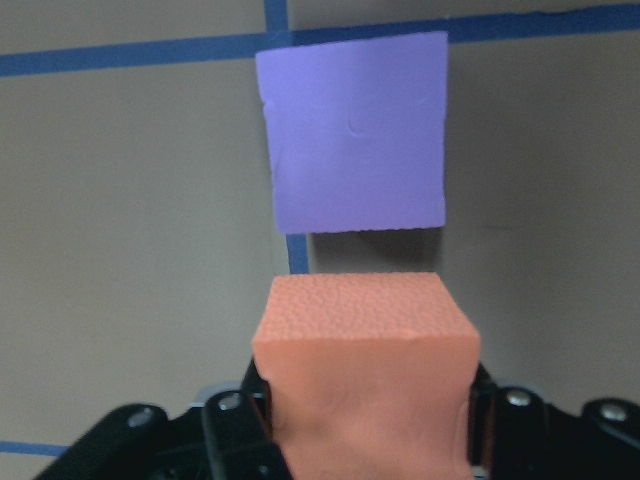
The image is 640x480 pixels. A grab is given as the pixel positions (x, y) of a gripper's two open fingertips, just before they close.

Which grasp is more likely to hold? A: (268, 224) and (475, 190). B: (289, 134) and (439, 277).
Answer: A

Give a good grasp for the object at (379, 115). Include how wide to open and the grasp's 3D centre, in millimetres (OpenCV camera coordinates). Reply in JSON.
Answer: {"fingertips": [[258, 136], [469, 123]], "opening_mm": 80, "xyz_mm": [12, -41, 178]}

